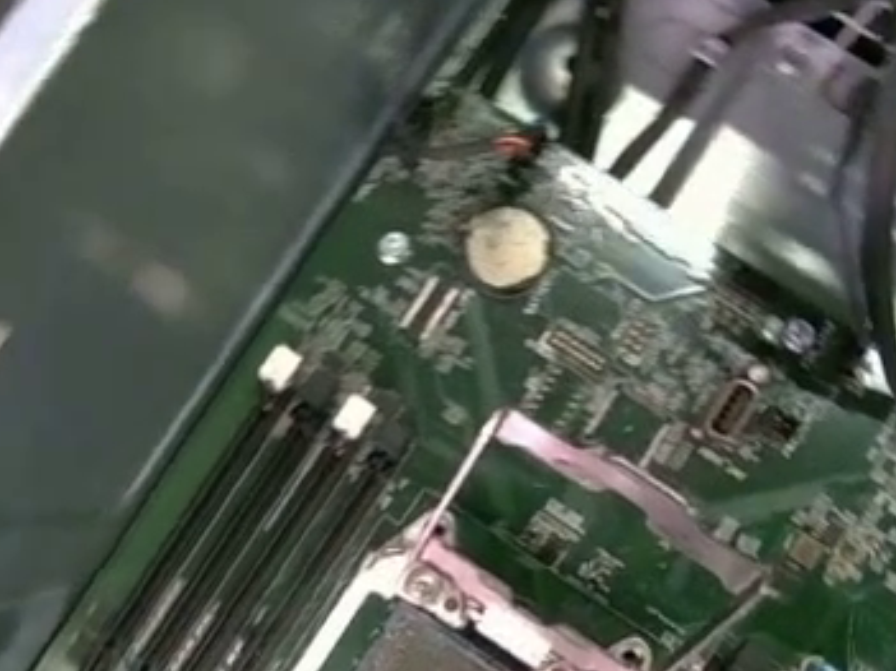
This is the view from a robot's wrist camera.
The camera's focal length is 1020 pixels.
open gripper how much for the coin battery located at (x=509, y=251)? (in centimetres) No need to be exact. 2cm.
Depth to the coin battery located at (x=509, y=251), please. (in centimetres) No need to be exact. 24cm.
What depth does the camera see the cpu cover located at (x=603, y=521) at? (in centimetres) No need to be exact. 24cm.
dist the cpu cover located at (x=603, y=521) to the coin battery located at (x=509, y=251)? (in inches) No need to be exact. 3in.
